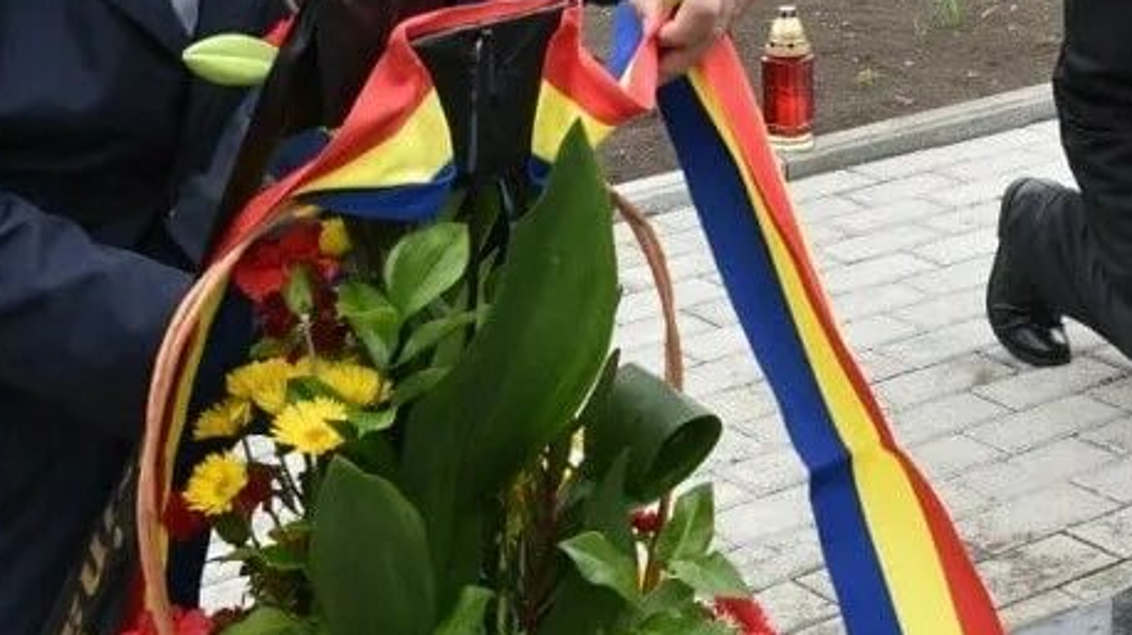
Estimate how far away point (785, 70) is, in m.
6.367
